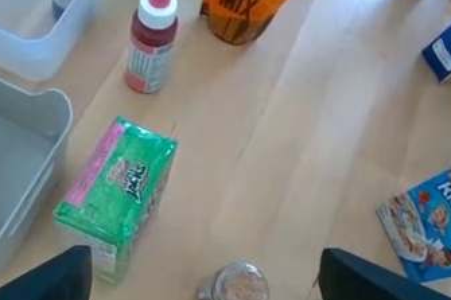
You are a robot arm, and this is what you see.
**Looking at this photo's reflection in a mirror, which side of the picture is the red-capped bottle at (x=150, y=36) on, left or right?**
Right

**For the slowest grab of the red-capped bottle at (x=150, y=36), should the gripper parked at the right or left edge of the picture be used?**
Right

